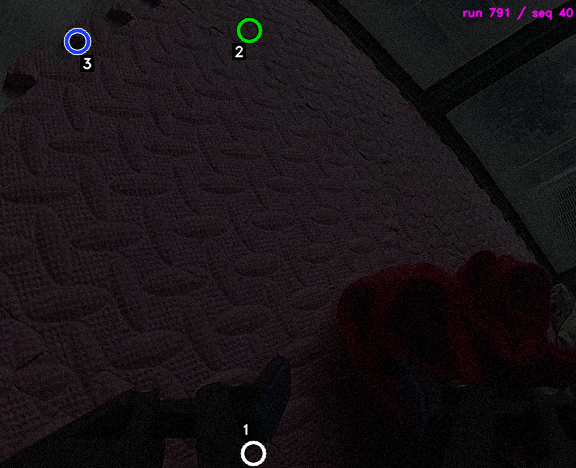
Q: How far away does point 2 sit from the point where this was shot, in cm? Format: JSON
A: {"estimate_cm": 36.0}
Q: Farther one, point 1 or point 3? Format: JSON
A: {"estimate": "point 3"}
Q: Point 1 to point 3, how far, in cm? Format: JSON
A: {"estimate_cm": 25.5}
